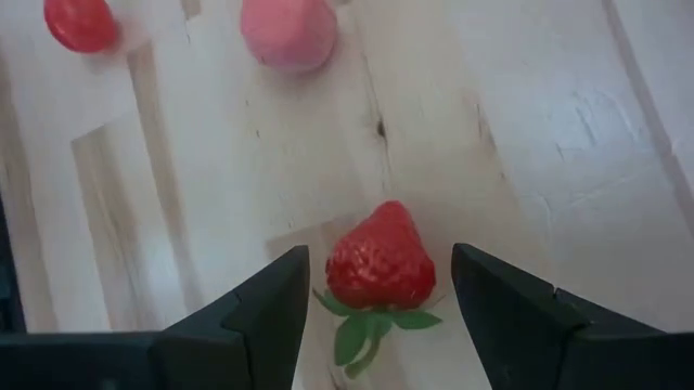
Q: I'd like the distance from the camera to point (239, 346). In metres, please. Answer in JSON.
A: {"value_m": 0.055}
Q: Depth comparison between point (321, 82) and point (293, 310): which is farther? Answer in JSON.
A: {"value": "point (321, 82)"}
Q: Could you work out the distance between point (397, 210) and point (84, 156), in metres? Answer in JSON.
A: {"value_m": 0.152}
